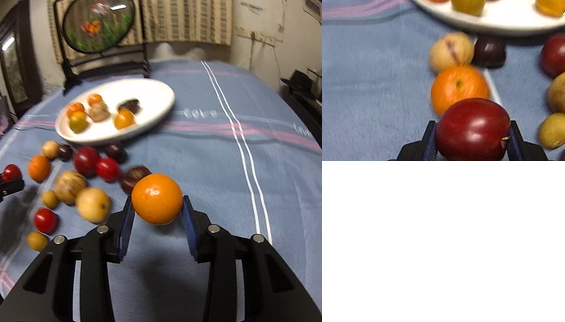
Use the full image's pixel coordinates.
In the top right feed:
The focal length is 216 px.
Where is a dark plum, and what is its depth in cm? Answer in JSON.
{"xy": [489, 51], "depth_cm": 19.3}
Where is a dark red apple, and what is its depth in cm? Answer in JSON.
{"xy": [473, 134], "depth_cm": 9.4}
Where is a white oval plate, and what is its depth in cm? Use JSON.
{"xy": [516, 17], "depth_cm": 24.9}
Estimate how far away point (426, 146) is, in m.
0.090
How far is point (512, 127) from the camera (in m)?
0.105
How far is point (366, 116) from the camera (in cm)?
16.1
